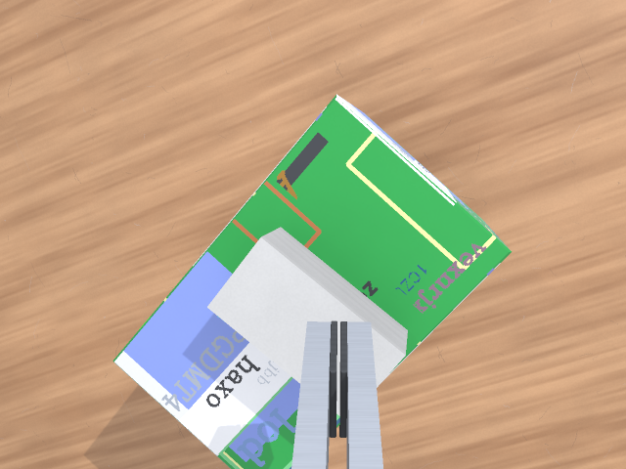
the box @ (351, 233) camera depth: 19 centimetres
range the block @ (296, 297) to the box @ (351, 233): 3 centimetres
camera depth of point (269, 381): 20 centimetres
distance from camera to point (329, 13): 27 centimetres
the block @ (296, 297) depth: 17 centimetres
